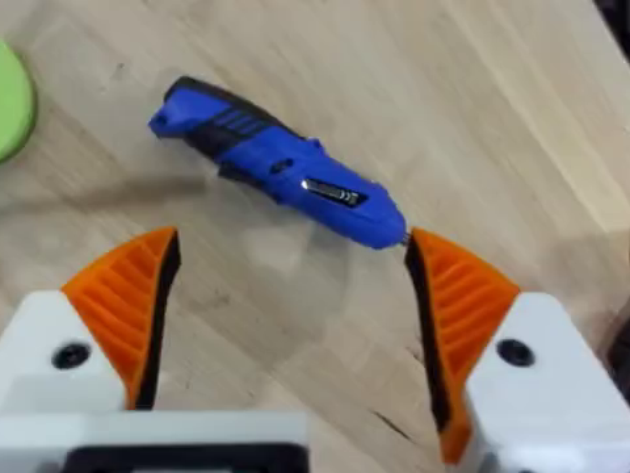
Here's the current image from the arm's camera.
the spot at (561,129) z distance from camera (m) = 0.327
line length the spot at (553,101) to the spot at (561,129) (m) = 0.020
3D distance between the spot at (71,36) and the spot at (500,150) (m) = 0.257
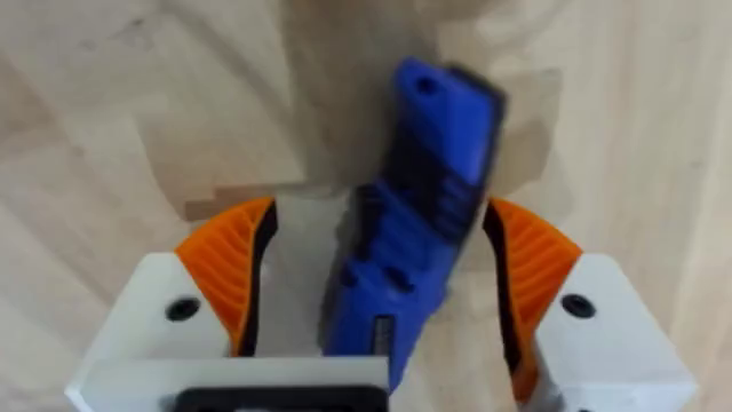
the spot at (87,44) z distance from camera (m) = 0.174
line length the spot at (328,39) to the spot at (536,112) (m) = 0.119
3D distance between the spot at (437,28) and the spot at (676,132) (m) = 0.172
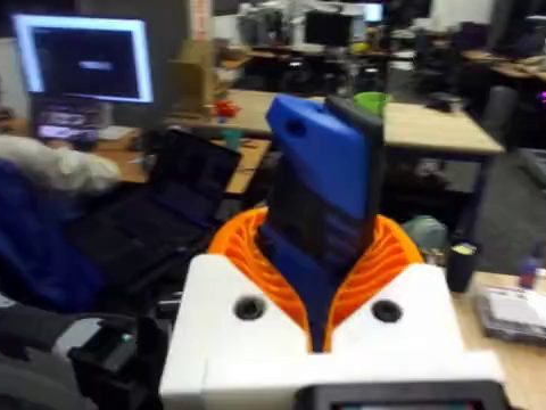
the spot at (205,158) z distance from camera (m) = 1.150
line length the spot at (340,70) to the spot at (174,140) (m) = 4.654
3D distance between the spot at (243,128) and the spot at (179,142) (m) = 1.130
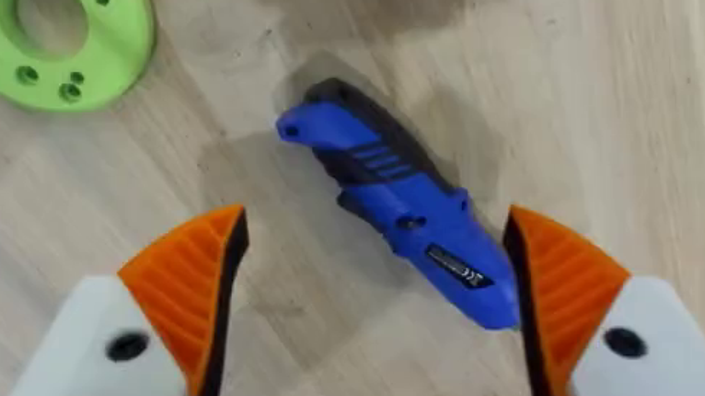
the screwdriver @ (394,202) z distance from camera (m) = 0.298
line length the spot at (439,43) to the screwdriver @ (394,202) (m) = 0.099
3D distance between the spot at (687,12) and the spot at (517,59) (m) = 0.118
